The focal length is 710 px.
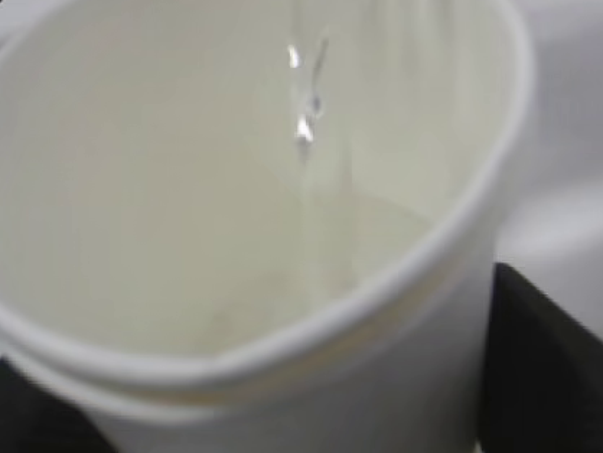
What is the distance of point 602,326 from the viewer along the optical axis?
0.727ft

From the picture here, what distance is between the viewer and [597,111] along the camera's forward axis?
0.304 m

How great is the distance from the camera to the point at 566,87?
0.322m

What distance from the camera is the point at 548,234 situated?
25.5 cm

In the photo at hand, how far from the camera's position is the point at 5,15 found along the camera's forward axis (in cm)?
51.4

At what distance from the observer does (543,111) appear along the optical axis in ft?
1.019

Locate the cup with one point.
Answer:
[279,416]
